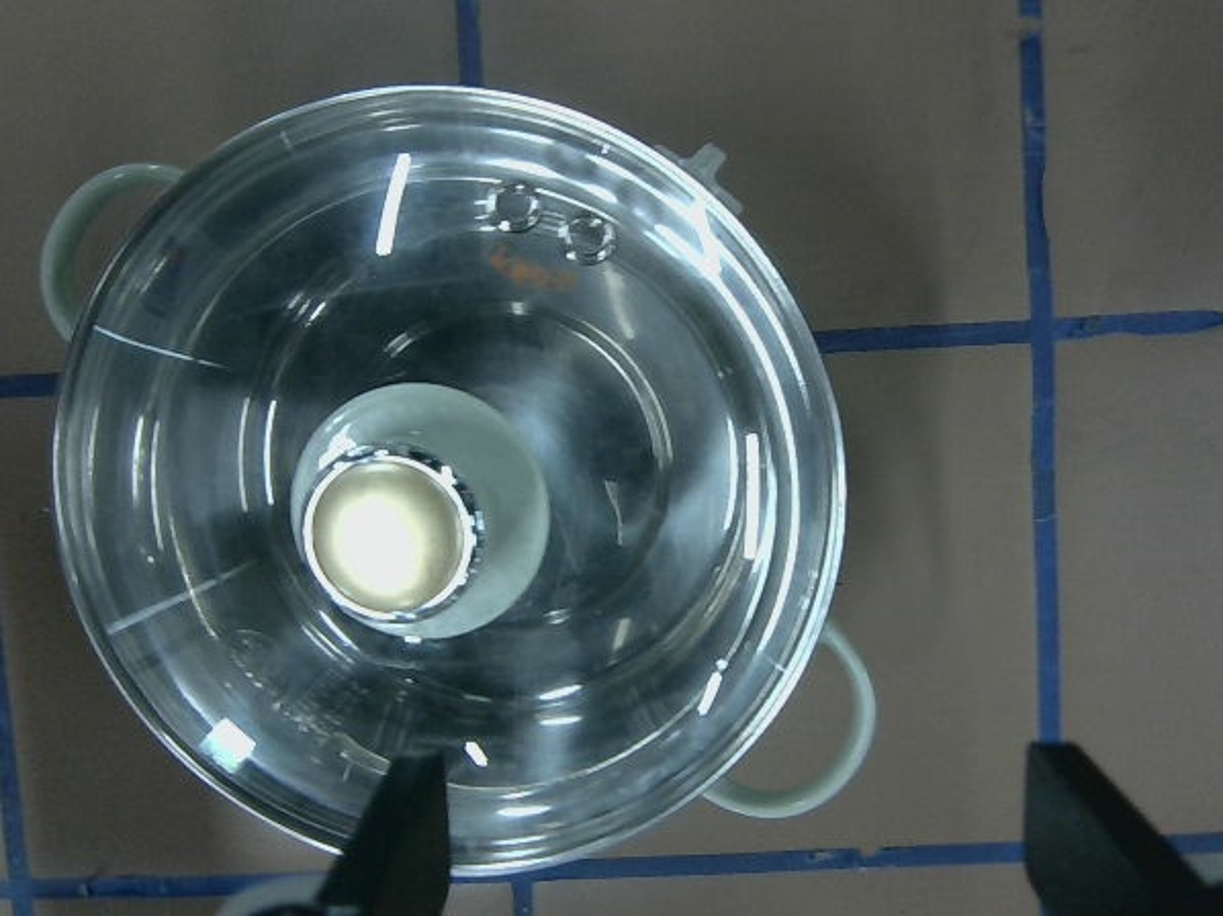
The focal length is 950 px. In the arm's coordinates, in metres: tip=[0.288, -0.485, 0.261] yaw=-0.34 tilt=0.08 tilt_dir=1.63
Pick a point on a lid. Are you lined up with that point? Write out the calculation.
Lid: at (446, 440)
Spot straight below the gripper: (709, 566)
Gap right in the image ≈ -0.068 m
Gap up in the image ≈ 0.054 m
Image right, in the arm's axes = (cos(yaw), sin(yaw)) = (cos(-0.34), sin(-0.34)) = (0.943, -0.333)
Image up, in the arm's axes = (-sin(yaw), cos(yaw)) = (0.333, 0.943)
Move = gap right * image right + gap up * image up = -0.068 * (0.943, -0.333) + 0.054 * (0.333, 0.943) = (-0.046, 0.074) m
Goal = tip + move = (0.288, -0.485) + (-0.046, 0.074) = (0.242, -0.411) m
Distance to move = sqrt((-0.046)^2 + 0.074^2) = 0.087 m
Lined up (within 0.02 m)? 0.087 >= 0.02, so no
